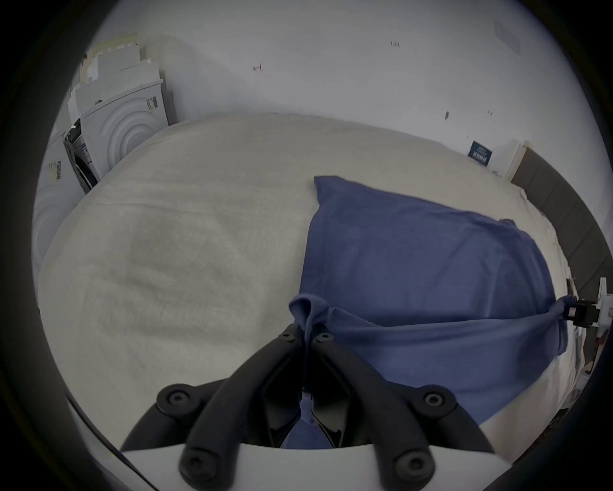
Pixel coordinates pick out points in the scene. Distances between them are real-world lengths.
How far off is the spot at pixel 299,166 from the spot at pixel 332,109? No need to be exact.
The straight-line distance between the spot at pixel 332,109 and the spot at pixel 299,166 is 683 millimetres.
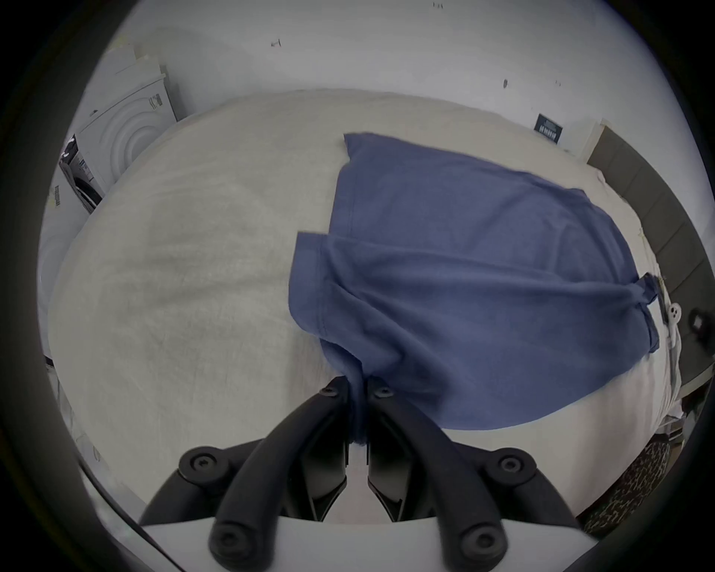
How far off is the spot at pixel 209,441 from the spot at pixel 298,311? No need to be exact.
The straight-line distance between the spot at pixel 298,311 and the spot at pixel 209,441 is 119 millimetres.
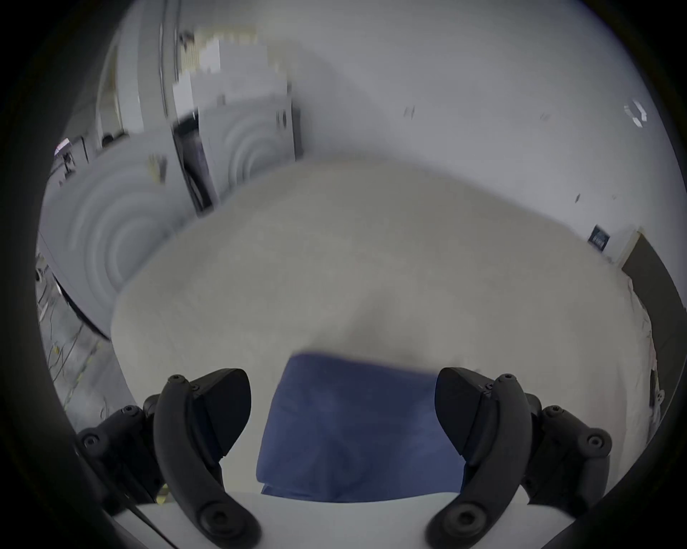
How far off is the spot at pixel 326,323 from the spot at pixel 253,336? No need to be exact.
The straight-line distance between the spot at pixel 253,336 and the spot at pixel 326,323 is 114 millimetres.
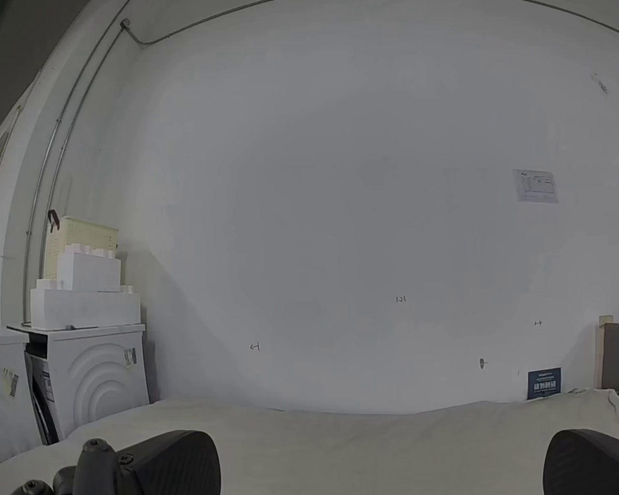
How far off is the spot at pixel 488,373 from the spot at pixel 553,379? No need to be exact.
The straight-line distance between the spot at pixel 553,379 and the spot at pixel 488,373 is 335 millimetres.
